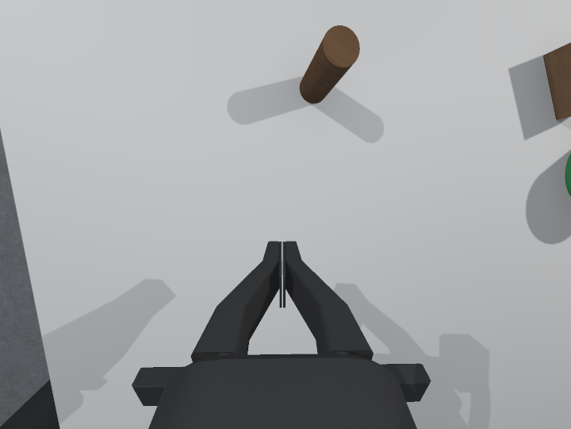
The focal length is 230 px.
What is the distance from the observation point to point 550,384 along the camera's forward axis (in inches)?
12.39

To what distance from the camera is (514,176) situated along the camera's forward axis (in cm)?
27.5

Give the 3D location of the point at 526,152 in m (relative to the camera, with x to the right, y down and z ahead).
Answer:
(0.291, -0.074, 0.275)

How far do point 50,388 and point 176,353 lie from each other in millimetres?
478

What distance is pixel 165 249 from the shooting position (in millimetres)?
206

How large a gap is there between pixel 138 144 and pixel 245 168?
0.092 meters

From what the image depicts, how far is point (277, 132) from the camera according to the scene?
217 mm

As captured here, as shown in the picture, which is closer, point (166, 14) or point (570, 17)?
point (166, 14)

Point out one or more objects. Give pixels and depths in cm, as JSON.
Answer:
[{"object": "cylinder", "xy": [329, 63], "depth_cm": 15.9}]

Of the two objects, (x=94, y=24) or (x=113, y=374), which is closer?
(x=94, y=24)

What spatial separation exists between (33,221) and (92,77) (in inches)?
4.97

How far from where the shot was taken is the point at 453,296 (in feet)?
0.890

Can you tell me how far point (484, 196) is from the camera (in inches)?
10.57

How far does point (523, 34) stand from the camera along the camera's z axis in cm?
26.1

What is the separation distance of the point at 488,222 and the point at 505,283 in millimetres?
84

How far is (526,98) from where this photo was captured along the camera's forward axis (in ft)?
0.883

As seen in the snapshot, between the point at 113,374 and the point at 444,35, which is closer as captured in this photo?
the point at 113,374

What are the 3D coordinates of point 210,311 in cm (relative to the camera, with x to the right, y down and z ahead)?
(-7.2, 9.2, 21.8)
